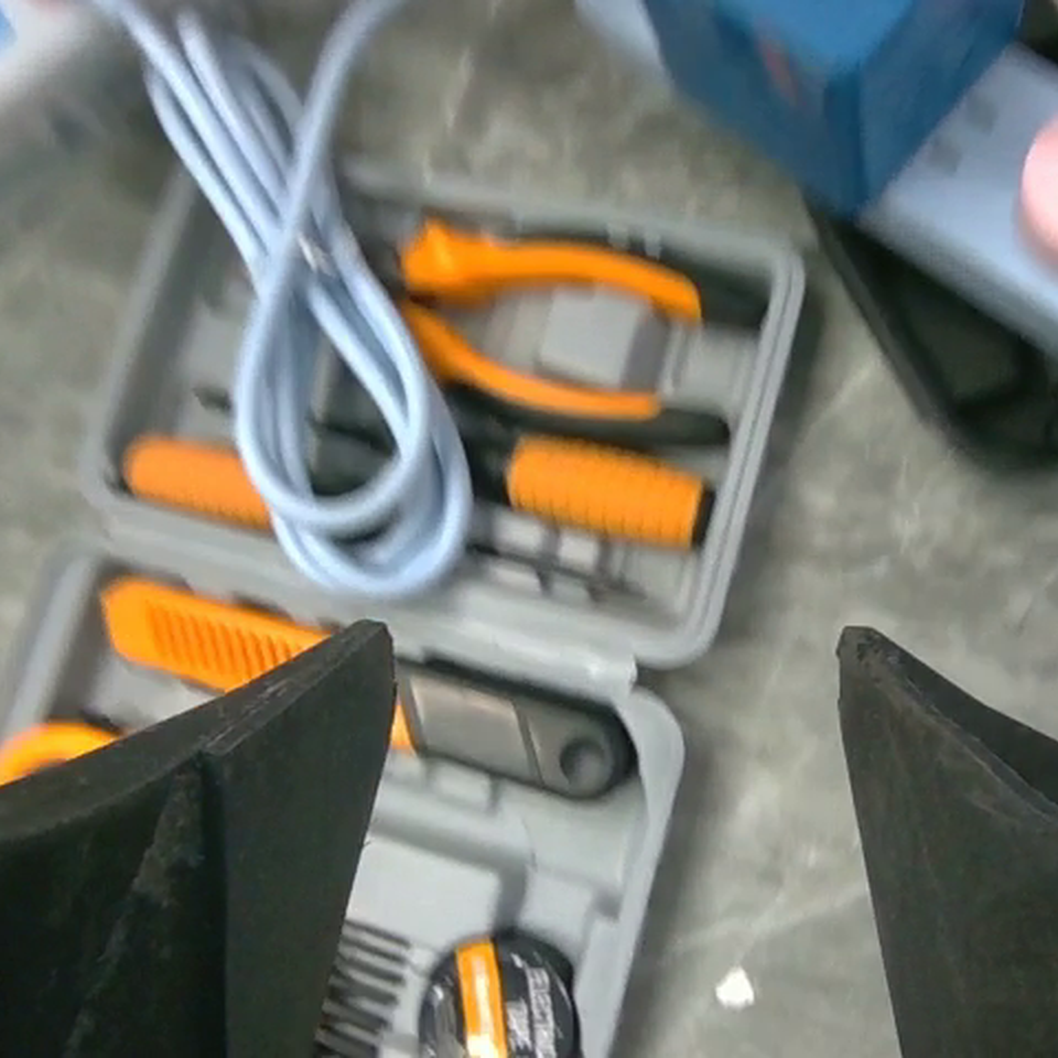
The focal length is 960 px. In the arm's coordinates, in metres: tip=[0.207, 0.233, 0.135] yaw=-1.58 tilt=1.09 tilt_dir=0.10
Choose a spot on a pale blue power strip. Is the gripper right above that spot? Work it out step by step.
Pale blue power strip: pixel (944, 214)
Spot straight below the gripper: (723, 681)
Offset right in the image ≈ 0.061 m
Offset up in the image ≈ 0.100 m
Image right, in the arm's axes = (cos(yaw), sin(yaw)) = (cos(-1.58), sin(-1.58)) = (-0.009, -1.000)
Image up, in the arm's axes = (-sin(yaw), cos(yaw)) = (1.000, -0.009)
Move = offset right · image right + offset up · image up = 0.061 · (-0.009, -1.000) + 0.100 · (1.000, -0.009) = (0.099, -0.062) m
Goal = tip + move = (0.207, 0.233) + (0.099, -0.062) = (0.306, 0.171) m
Length of the move = √(0.099² + (-0.062)²) = 0.117 m
Lined up (within 0.02 m)? 0.117 ≥ 0.02, so no
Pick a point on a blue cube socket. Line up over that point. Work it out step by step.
Blue cube socket: pixel (827, 78)
Spot straight below the gripper: (723, 681)
Offset right in the image ≈ 0.037 m
Offset up in the image ≈ 0.102 m
Image right, in the arm's axes = (cos(yaw), sin(yaw)) = (cos(-1.58), sin(-1.58)) = (-0.009, -1.000)
Image up, in the arm's axes = (-sin(yaw), cos(yaw)) = (1.000, -0.009)
Move = offset right · image right + offset up · image up = 0.037 · (-0.009, -1.000) + 0.102 · (1.000, -0.009) = (0.102, -0.038) m
Goal = tip + move = (0.207, 0.233) + (0.102, -0.038) = (0.309, 0.195) m
Length of the move = √(0.102² + (-0.038)²) = 0.109 m
Lined up to begin with (within 0.02 m)? 0.109 ≥ 0.02, so no
